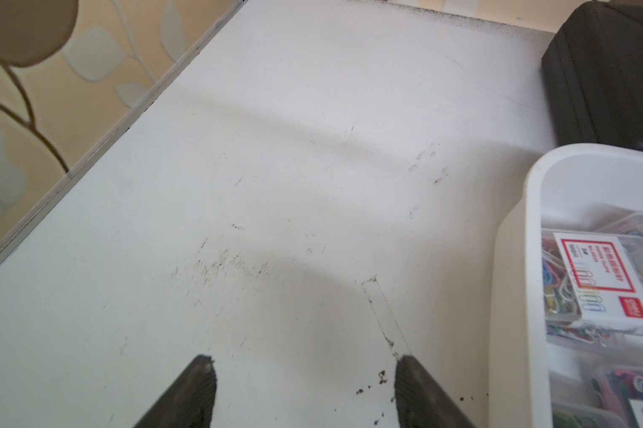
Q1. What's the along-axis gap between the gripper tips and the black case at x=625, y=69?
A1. 18.9 centimeters

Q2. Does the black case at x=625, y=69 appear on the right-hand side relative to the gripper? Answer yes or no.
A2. yes

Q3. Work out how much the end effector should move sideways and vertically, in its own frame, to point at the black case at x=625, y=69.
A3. 25.7 centimeters right and 8.1 centimeters up

